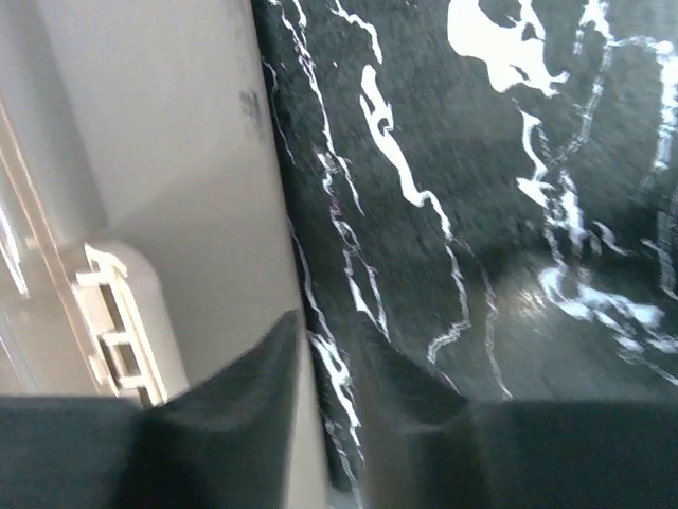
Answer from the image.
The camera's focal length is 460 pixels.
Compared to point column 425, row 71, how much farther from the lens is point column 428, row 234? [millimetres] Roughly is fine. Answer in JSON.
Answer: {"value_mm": 23}
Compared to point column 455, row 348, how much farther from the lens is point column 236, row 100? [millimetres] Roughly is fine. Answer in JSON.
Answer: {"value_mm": 28}
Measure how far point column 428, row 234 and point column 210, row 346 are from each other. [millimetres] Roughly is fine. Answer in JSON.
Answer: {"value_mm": 121}
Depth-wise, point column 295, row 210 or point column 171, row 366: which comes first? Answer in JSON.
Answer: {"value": "point column 171, row 366"}
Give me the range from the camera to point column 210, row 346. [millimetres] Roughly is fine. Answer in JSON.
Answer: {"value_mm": 223}
